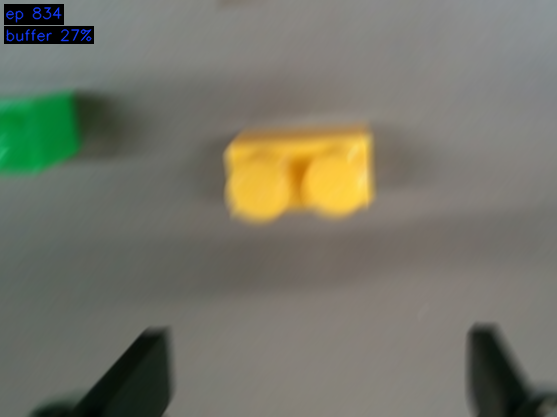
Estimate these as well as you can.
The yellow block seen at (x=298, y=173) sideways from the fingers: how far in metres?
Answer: 0.013 m left
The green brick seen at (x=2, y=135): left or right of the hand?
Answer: left
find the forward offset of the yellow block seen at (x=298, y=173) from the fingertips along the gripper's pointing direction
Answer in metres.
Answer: 0.058 m
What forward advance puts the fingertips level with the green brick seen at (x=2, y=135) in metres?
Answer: 0.038 m
